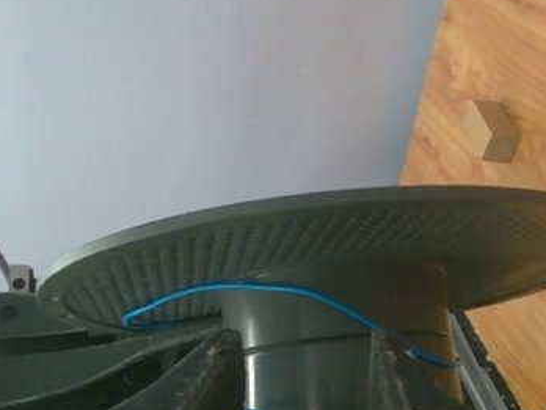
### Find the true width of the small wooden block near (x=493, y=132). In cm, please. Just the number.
4.0

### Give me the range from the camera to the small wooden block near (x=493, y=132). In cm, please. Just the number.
50.7

